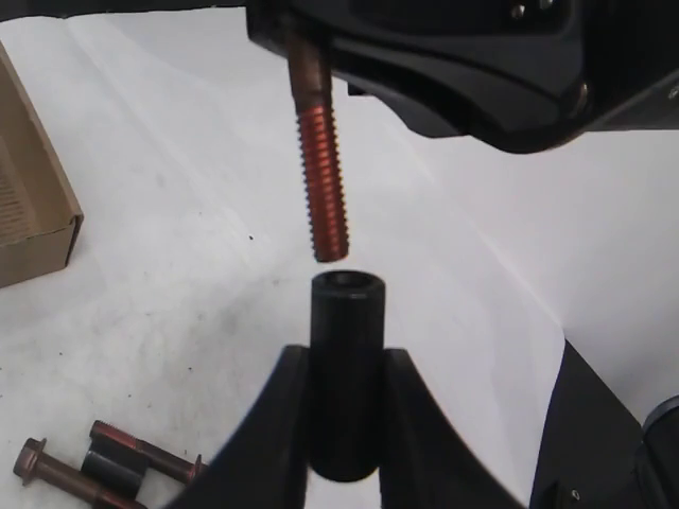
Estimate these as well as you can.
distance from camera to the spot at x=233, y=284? Approx. 0.358 m.
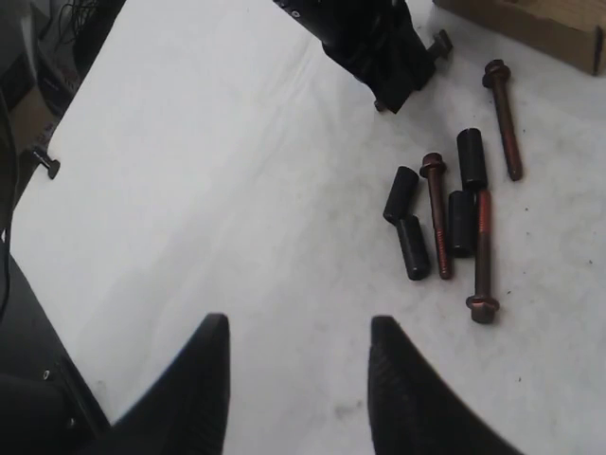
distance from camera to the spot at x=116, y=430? Approx. 0.079 m.
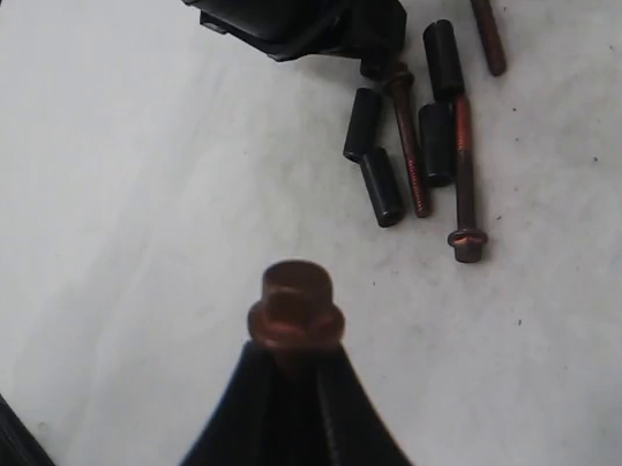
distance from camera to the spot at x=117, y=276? Approx. 0.430 m.
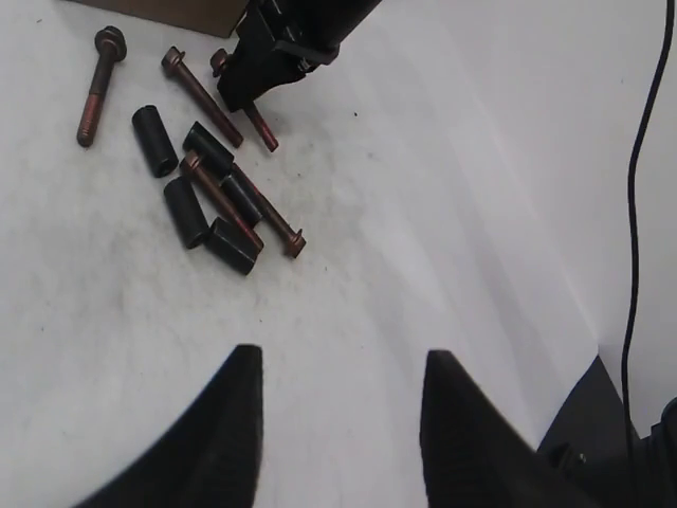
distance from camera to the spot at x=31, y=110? Approx. 0.253 m.
